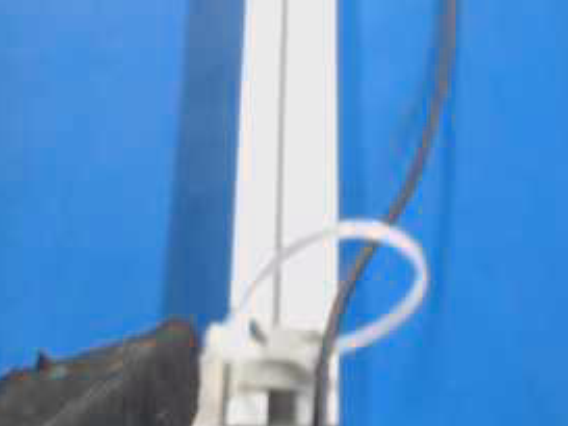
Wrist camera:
The direct distance between the surface at column 34, row 391 and the surface at column 344, row 115 works out to 35 cm.
Seen from the camera, the surface at column 406, row 217 lies at a depth of 43 cm.
The surface at column 277, row 96 appears at a camera distance of 43 cm.
A string stretched from the surface at column 277, row 96 to the surface at column 383, row 206 would measure 5 cm.
Comparing the surface at column 34, row 391 and the surface at column 344, row 115, the more distant object is the surface at column 344, row 115.
